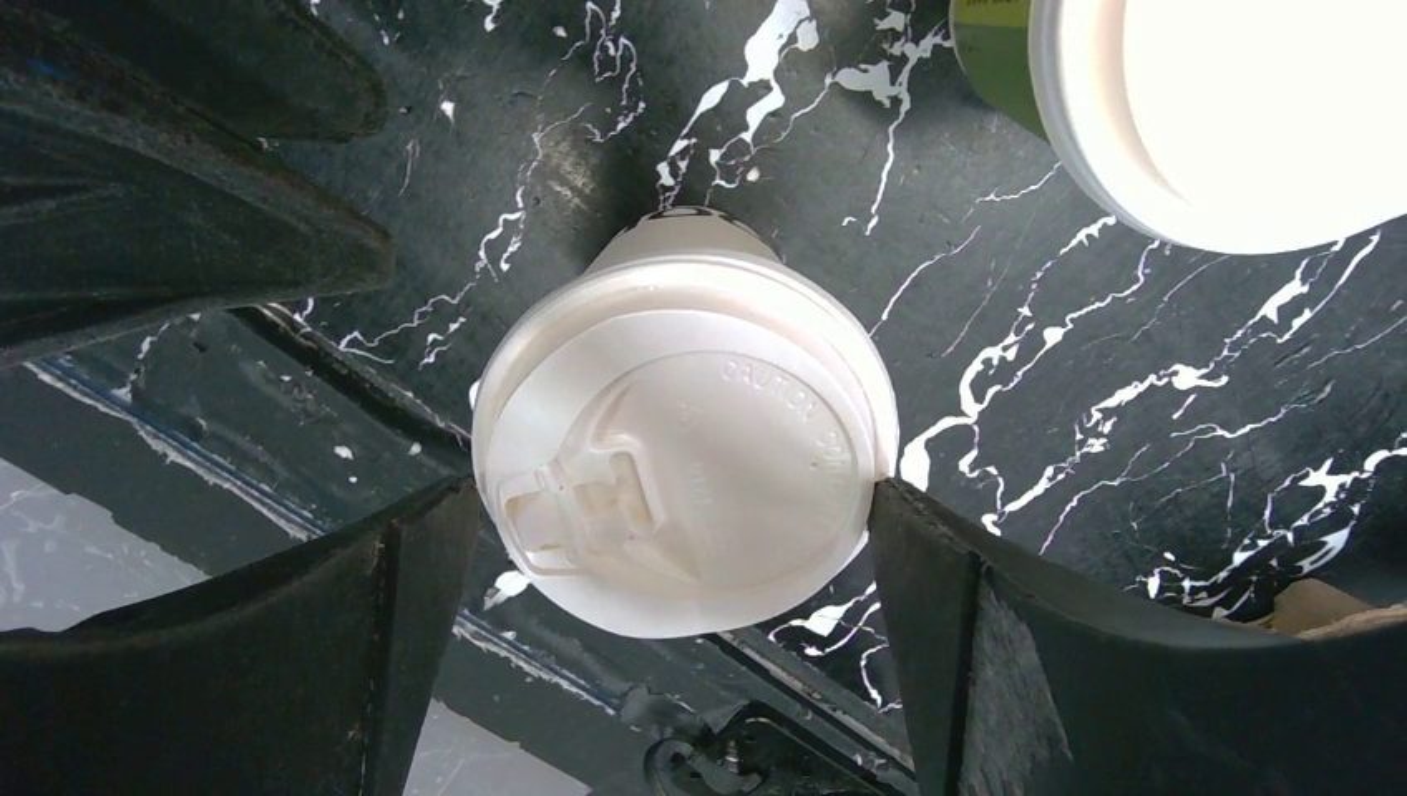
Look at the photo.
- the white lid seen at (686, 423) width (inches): 3.3
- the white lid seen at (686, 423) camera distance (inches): 5.3
